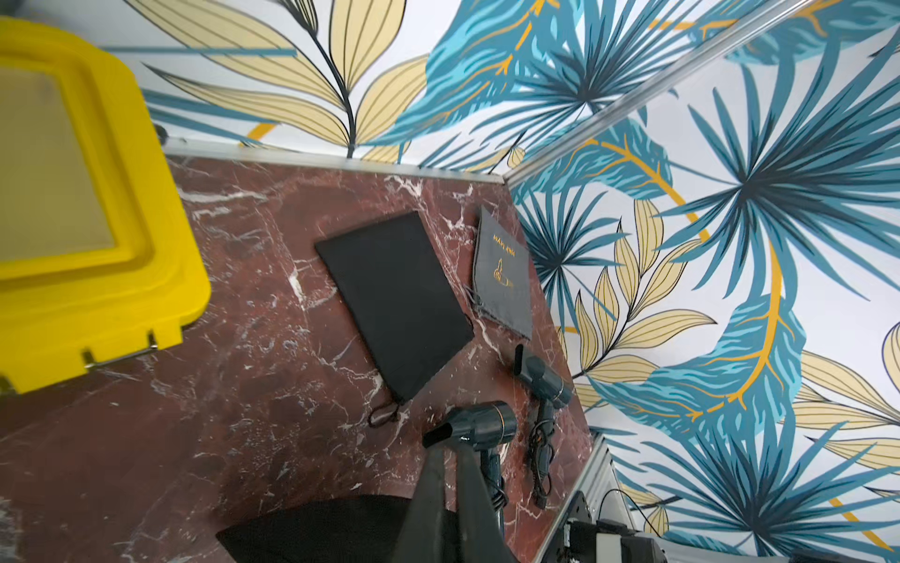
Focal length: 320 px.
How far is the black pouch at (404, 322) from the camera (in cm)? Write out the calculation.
Physical size ~ 25.2 cm
Edges: (374, 224), (424, 385)
Size in the image = sqrt((424 - 374)**2 + (385 - 224)**2) = 169 px
Distance = focal length * physical size / size in the image = 320 * 25.2 / 169 = 47.7 cm
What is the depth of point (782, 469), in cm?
65.9
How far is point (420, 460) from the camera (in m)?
0.464
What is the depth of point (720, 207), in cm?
65.7
